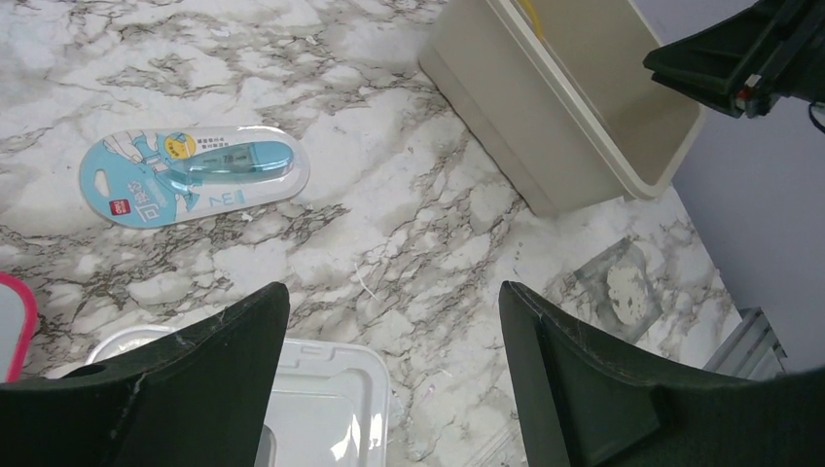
Which half of the photo should I crop off to keep the beige bin near 586,131, right or left? Left.
Which direction, right or left, would a camera pan that heads toward the blue correction-tape pack? Left.
